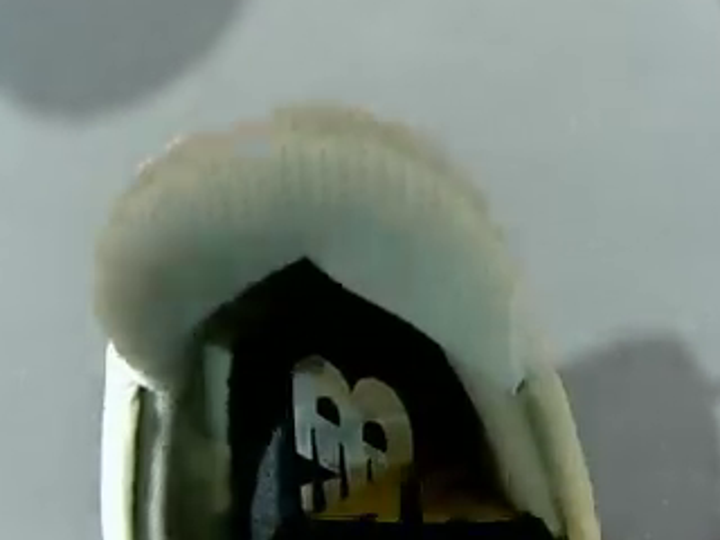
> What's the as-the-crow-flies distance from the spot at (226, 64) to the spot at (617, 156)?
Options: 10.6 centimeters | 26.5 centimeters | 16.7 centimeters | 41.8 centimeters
16.7 centimeters
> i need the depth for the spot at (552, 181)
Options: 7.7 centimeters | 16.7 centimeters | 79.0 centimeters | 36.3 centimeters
16.7 centimeters
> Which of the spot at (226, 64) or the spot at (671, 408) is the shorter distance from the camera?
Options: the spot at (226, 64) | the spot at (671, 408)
the spot at (671, 408)
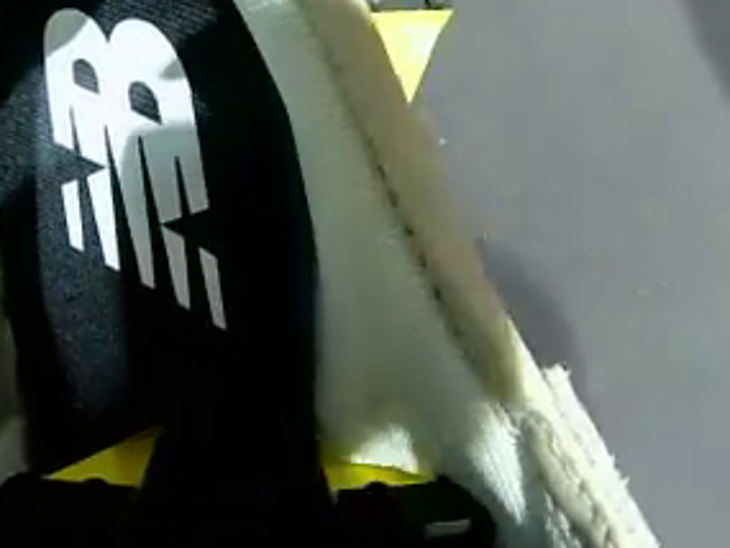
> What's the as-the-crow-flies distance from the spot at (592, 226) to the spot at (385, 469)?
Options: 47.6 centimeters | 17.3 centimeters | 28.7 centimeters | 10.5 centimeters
10.5 centimeters
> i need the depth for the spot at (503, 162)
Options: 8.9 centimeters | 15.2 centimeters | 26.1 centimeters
15.2 centimeters
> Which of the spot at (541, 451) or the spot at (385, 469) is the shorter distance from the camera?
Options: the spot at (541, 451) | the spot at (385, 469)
the spot at (541, 451)
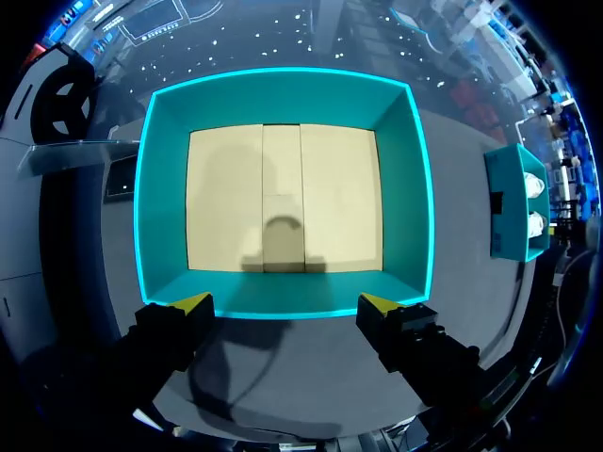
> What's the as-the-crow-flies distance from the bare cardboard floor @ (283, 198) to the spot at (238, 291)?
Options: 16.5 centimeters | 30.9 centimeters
16.5 centimeters
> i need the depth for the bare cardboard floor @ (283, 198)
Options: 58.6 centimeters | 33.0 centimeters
33.0 centimeters
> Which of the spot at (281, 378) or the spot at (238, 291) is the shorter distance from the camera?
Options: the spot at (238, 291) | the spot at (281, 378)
the spot at (238, 291)
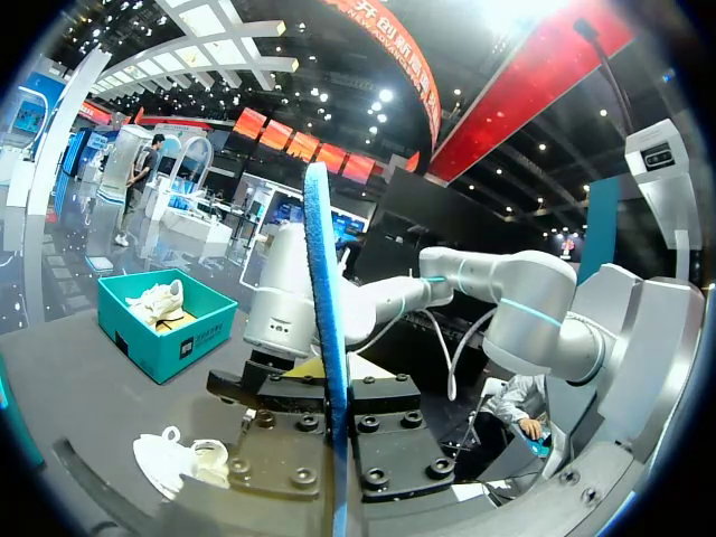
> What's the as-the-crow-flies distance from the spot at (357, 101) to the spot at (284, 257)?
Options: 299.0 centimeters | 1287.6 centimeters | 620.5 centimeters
620.5 centimeters
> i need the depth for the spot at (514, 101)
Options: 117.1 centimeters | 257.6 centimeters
257.6 centimeters
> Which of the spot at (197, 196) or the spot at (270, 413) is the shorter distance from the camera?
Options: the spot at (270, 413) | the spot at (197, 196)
the spot at (270, 413)
